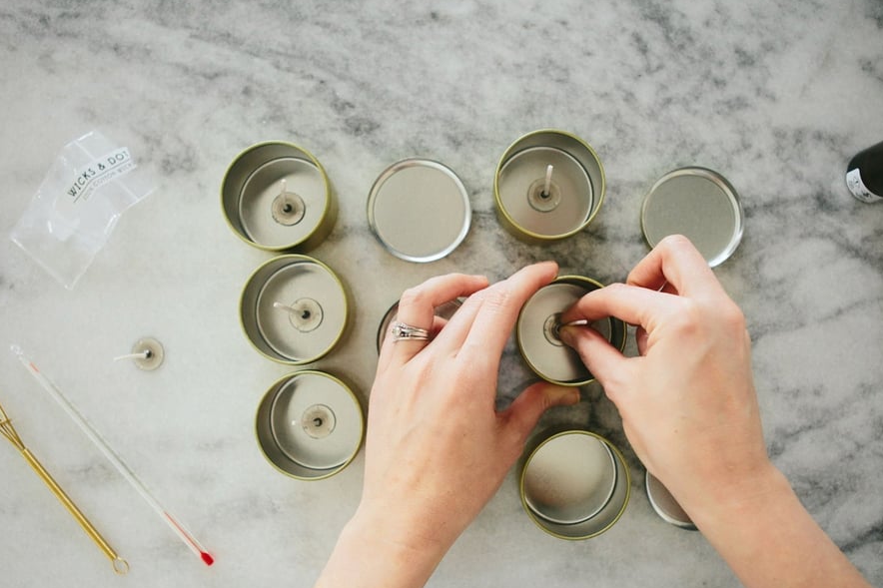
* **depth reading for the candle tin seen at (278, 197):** 0.428 m
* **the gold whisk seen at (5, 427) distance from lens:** 0.448 m
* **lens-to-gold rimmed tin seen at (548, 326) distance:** 0.409 m
